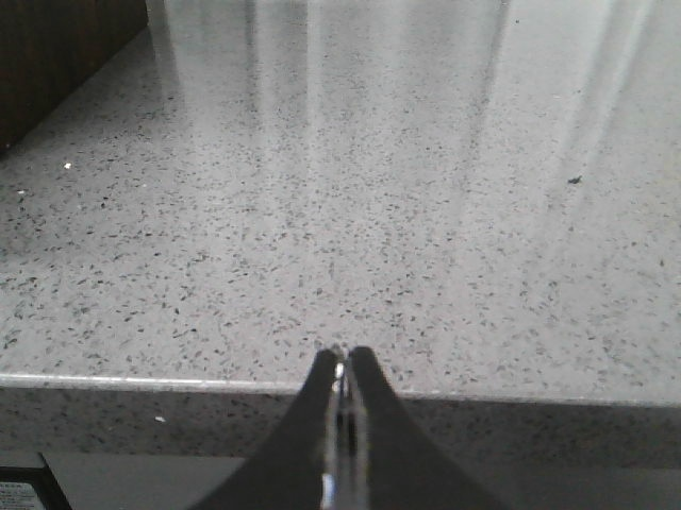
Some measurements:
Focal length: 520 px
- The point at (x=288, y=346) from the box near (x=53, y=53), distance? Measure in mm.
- The segment joining the point at (x=288, y=346) and the box near (x=53, y=53) has a length of 242 mm.
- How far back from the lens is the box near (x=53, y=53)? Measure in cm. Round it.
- The camera sees the box near (x=53, y=53) at a depth of 30 cm.
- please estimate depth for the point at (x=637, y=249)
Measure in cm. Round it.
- From the viewpoint of this photo, the point at (x=637, y=249) is 23 cm away.
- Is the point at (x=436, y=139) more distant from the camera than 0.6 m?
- Nope.
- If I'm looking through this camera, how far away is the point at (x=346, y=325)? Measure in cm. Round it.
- The point at (x=346, y=325) lies at roughly 18 cm from the camera.
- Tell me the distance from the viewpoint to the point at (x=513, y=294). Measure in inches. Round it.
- The z-distance from the camera to the point at (x=513, y=294) is 8 in.
